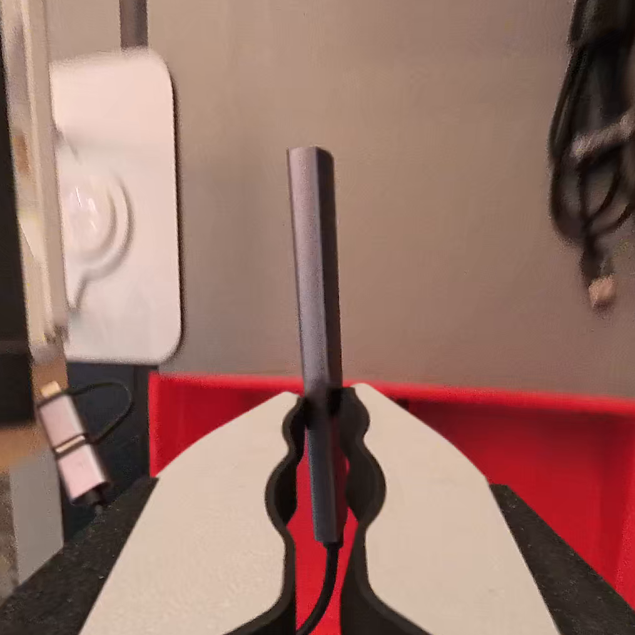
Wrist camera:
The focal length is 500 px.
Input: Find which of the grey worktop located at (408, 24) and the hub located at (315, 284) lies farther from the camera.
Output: The grey worktop
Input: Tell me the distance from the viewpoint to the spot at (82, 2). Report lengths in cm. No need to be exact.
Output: 46 cm
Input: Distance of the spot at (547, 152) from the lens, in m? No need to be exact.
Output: 0.34 m
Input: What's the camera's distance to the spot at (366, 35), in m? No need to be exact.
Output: 0.38 m
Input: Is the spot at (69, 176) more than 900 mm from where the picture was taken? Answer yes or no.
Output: No
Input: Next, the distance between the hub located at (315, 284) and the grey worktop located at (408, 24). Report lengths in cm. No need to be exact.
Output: 30 cm
